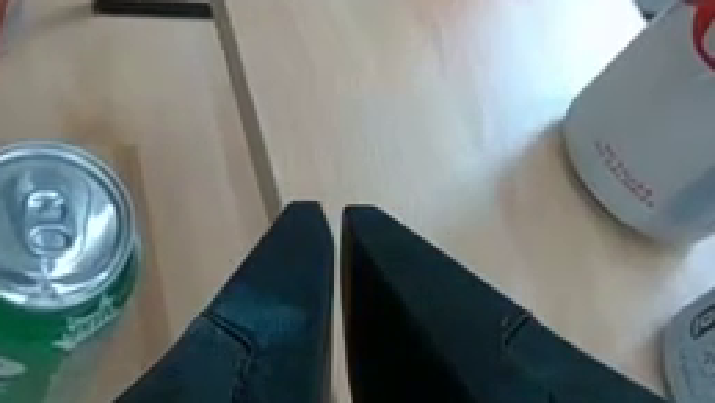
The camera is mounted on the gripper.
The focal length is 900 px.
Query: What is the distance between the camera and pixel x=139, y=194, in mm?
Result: 416mm.
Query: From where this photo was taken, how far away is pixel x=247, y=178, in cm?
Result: 44.7cm.
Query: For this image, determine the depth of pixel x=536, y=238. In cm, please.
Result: 30.1cm.
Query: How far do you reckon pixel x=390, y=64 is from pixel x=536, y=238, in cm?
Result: 7.7cm.
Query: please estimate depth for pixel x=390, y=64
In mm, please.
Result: 316mm.
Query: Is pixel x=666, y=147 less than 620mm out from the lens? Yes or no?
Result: Yes.
